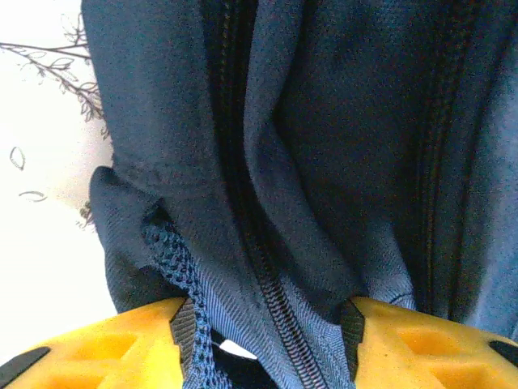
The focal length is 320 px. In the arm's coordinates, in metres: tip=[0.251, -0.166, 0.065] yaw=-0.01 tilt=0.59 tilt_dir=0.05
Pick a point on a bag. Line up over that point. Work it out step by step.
Bag: at (316, 156)
Going straight down, the gripper lands at: (267, 310)
Error right in the picture ≈ 0.020 m
Error up in the picture ≈ 0.043 m
Picture right, in the arm's axes = (cos(yaw), sin(yaw)) = (cos(-0.01), sin(-0.01)) = (1.000, -0.010)
Picture up, in the arm's axes = (-sin(yaw), cos(yaw)) = (0.010, 1.000)
Move = error right × picture right + error up × picture up = 0.020 × (1.000, -0.010) + 0.043 × (0.010, 1.000) = (0.020, 0.043) m
Target = tip + move = (0.251, -0.166) + (0.020, 0.043) = (0.271, -0.123) m
Distance to move = √(0.020² + 0.043²) = 0.047 m
Lined up before moving (within 0.02 m)? 0.047 ≥ 0.02, so no
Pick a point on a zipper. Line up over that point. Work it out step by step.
Zipper: at (251, 218)
Going straight down, the gripper lands at: (267, 310)
Error right in the picture ≈ 0.001 m
Error up in the picture ≈ 0.028 m
Picture right, in the arm's axes = (cos(yaw), sin(yaw)) = (cos(-0.01), sin(-0.01)) = (1.000, -0.010)
Picture up, in the arm's axes = (-sin(yaw), cos(yaw)) = (0.010, 1.000)
Move = error right × picture right + error up × picture up = 0.001 × (1.000, -0.010) + 0.028 × (0.010, 1.000) = (0.001, 0.028) m
Target = tip + move = (0.251, -0.166) + (0.001, 0.028) = (0.252, -0.138) m
Distance to move = √(0.001² + 0.028²) = 0.028 m
Lined up before moving (within 0.02 m)? 0.028 ≥ 0.02, so no
